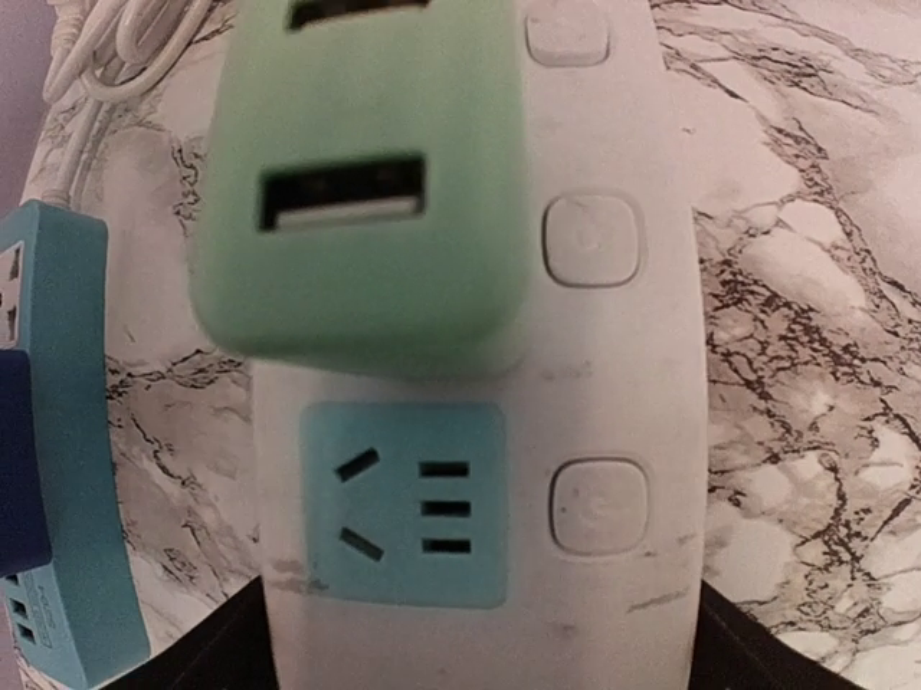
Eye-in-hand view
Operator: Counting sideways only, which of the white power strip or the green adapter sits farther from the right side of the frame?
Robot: The green adapter
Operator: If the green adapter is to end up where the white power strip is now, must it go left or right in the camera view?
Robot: Right
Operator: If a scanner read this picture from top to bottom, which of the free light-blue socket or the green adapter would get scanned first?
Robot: The green adapter
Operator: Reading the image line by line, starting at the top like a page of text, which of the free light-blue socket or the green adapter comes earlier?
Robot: The green adapter
